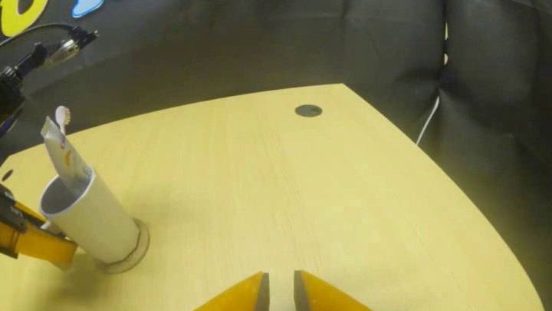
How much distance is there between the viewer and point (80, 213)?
17.5cm

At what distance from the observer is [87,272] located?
0.22m

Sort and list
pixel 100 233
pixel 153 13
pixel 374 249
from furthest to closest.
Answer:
pixel 153 13
pixel 374 249
pixel 100 233

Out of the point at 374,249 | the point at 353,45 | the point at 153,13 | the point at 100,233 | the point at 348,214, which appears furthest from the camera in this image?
the point at 353,45

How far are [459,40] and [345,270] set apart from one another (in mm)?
648

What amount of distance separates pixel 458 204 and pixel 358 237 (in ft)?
0.55

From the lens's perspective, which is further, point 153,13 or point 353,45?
point 353,45

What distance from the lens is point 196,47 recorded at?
1.718 feet

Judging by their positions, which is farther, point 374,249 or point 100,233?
point 374,249

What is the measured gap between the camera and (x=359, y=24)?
1.698 ft

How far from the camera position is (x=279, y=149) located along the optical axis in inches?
16.19

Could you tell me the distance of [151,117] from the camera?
0.57m

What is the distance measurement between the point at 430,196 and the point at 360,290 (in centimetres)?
18.7

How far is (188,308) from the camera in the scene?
19.4 centimetres

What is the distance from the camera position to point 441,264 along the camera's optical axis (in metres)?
0.21

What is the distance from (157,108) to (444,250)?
0.70 metres

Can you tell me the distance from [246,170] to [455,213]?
0.32 metres

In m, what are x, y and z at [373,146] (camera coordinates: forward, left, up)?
(0.400, -0.168, 0.019)

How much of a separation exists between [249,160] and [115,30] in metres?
0.53

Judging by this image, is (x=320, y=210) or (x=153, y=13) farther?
(x=153, y=13)

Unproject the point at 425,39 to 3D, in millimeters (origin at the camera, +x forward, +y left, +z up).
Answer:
(502, -392, 359)

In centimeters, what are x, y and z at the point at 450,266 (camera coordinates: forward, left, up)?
(20.1, -19.9, -14.1)

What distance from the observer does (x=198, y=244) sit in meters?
0.26
